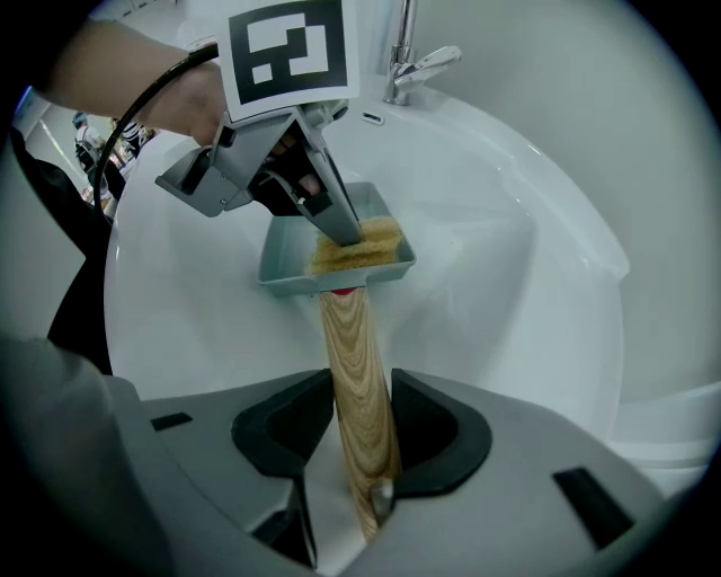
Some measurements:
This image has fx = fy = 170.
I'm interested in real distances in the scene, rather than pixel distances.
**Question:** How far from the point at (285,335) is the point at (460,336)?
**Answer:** approx. 18.5 centimetres

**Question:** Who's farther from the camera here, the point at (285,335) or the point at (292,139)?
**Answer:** the point at (285,335)

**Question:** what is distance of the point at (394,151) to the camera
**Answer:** approx. 23.7 centimetres

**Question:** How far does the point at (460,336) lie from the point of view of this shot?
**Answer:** approx. 15.7 centimetres

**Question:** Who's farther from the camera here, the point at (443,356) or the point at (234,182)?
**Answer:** the point at (443,356)

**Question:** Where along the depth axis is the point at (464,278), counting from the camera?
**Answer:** approx. 19.8 centimetres

